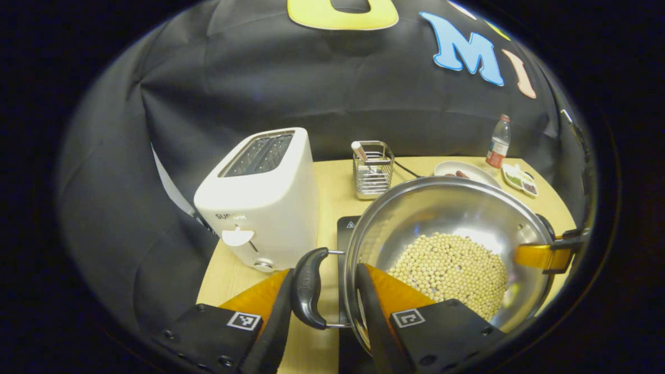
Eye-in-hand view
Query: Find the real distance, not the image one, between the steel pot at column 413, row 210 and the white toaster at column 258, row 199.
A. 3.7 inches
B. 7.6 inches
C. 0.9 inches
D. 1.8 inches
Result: B
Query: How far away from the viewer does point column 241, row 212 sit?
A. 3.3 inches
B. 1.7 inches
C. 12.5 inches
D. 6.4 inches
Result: D
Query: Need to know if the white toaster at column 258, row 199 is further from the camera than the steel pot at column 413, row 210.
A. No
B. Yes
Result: A
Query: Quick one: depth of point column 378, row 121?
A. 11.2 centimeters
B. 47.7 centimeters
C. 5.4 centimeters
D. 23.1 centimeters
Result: B
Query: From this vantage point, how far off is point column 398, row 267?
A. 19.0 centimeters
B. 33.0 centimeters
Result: A
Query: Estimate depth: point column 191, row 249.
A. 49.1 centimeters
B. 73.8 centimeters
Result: A
